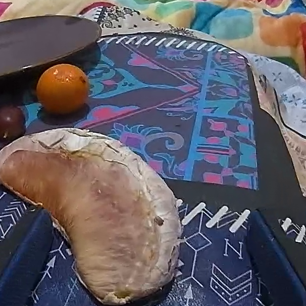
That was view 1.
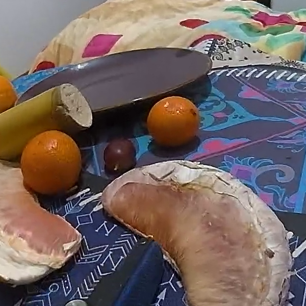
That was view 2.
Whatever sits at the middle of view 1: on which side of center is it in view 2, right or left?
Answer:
right
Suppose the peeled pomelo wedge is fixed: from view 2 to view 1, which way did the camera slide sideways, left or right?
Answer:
right
